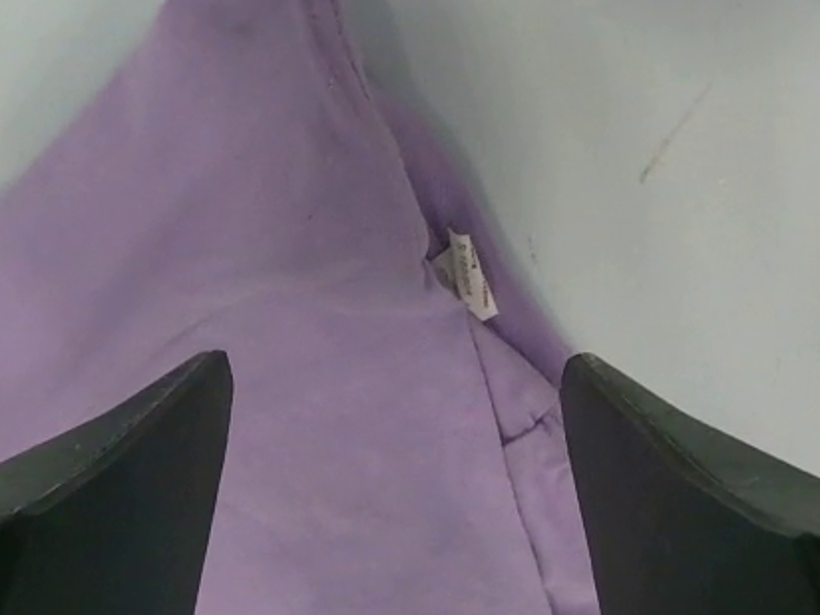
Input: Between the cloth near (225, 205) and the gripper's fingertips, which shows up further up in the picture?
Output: The cloth near (225, 205).
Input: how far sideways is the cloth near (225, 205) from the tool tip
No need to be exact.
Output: Left: 56 mm.
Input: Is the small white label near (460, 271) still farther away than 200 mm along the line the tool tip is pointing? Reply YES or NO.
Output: NO.
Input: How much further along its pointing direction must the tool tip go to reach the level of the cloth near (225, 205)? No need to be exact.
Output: 99 mm.
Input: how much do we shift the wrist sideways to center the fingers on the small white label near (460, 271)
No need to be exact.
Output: Right: 22 mm.
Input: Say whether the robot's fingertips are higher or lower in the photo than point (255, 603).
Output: Higher.
